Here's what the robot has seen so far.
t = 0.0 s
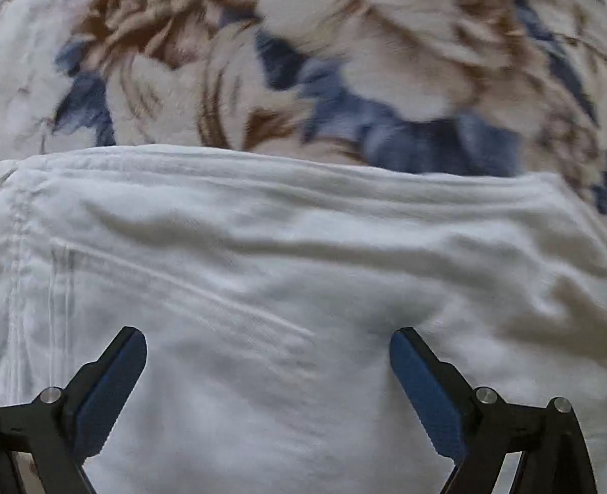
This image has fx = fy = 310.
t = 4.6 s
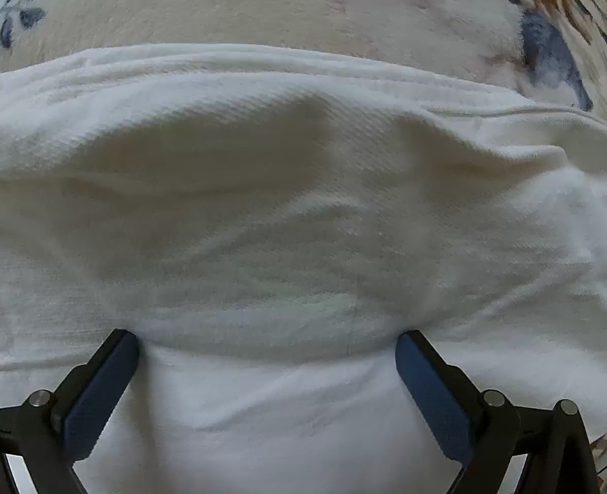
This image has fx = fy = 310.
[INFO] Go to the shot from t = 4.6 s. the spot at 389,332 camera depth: 107 mm.
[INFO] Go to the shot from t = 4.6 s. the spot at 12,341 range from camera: 85 mm.
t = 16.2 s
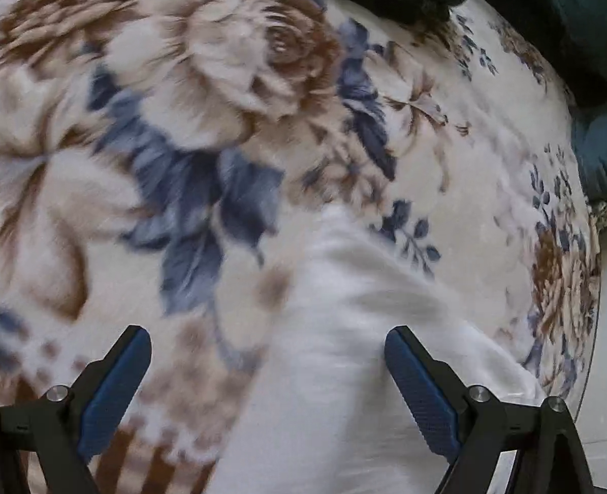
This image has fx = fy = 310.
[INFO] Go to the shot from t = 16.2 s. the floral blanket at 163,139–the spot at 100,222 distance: 61 mm.
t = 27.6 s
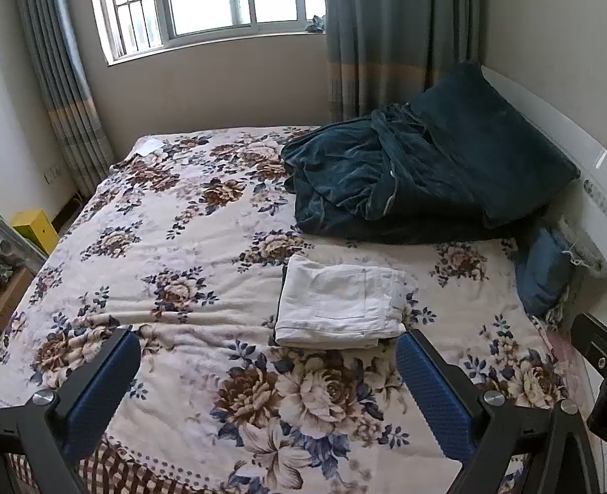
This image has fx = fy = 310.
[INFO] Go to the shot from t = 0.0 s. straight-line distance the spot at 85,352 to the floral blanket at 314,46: 192 mm.
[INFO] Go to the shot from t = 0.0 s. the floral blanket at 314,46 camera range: 140 mm.
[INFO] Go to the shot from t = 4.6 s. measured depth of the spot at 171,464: 97 mm.
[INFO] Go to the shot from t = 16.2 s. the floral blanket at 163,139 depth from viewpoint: 161 mm.
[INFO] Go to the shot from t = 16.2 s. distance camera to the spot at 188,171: 166 mm.
